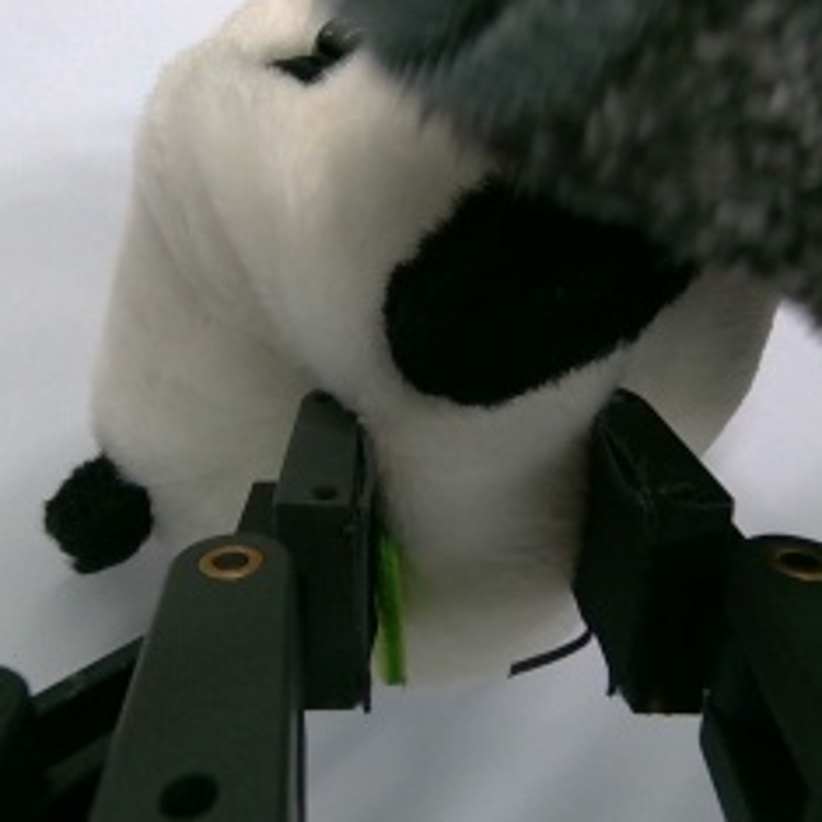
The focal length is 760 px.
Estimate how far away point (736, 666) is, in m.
0.068
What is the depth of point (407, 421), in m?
0.087
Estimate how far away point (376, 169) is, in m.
0.090
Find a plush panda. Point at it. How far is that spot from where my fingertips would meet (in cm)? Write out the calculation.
Where the fingertips would meet: pixel (467, 453), depth ≈ 11.4 cm
Plush panda: pixel (348, 267), depth ≈ 9.7 cm
Forward = object depth - fingertip depth = 9.7 - 11.4 = -1.7 cm
Right of the fingertips ≈ -1.7 cm
Down from the fingertips ≈ -2.5 cm
Distance = √(forward² + right² + down²) = √((-1.7)² + (-1.7)² + (-2.5)²) = 3.5 cm
